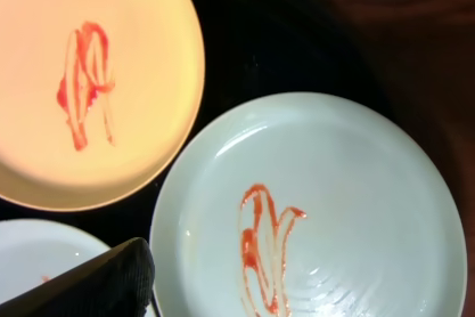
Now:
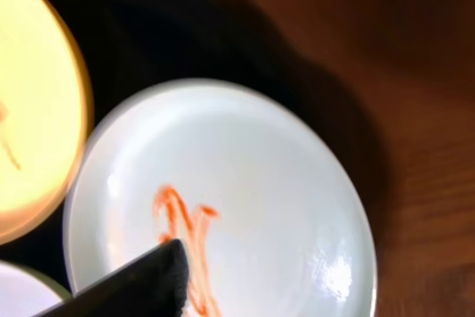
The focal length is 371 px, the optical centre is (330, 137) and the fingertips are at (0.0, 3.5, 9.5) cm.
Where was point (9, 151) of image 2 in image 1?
[107, 124]
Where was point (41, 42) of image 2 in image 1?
[166, 31]
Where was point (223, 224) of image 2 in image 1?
[308, 224]
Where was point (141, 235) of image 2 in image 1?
[223, 225]
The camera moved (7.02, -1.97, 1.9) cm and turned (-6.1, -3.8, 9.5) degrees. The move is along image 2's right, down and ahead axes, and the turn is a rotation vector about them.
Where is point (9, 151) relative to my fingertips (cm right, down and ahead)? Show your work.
In image 1: (107, 124)
Lens distortion: small
With the camera's turn undone = (107, 124) rotated by (6.1, 3.8, -9.5) degrees = (136, 120)
Parallax in x = 136 − 9 = 127 px
Pixels from centre = 136 − 330 = -194 px
Depth = (focal length × move right − pixels from centre × move ahead) ÷ parallax = (371 × 7.02 − (-194) × 1.9) ÷ 127 = (2604.42 − (-368.6)) ÷ 127 = 2973.02 ÷ 127 = 23.4 cm
Right of the camera ≈ -20.5 cm
Down from the camera ≈ 0.9 cm
From the fingertips = (right, down, depth) − fingertips = (-20.5, 0.9, 23.4) − (0.0, 3.5, 9.5) = (-20.5, -2.6, 13.9) cm
Would closing now pinch that exact spot? no
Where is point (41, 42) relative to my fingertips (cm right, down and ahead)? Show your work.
In image 1: (166, 31)
Lens distortion: small
With the camera's turn undone = (166, 31) rotated by (6.1, 3.8, -9.5) degrees = (171, 18)
Parallax in x = 171 − 41 = 130 px
Pixels from centre = 171 − 330 = -159 px
Depth = (focal length × move right − pixels from centre × move ahead) ÷ parallax = (371 × 7.02 − (-159) × 1.9) ÷ 130 = (2604.42 − (-302.1)) ÷ 130 = 2906.52 ÷ 130 = 22.4 cm
Right of the camera ≈ -17.7 cm
Down from the camera ≈ -5.8 cm
From the fingertips = (right, down, depth) − fingertips = (-17.7, -5.8, 22.4) − (0.0, 3.5, 9.5) = (-17.7, -9.3, 12.9) cm
Would closing now pinch that exact spot? no
